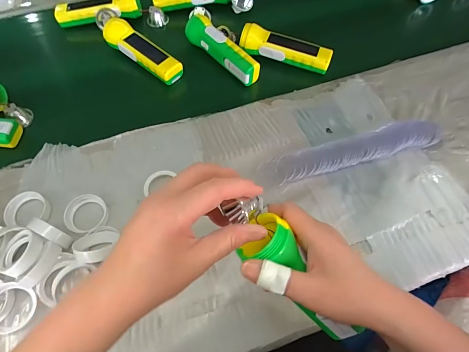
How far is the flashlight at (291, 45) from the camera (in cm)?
54.5
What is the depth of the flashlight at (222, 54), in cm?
54.6
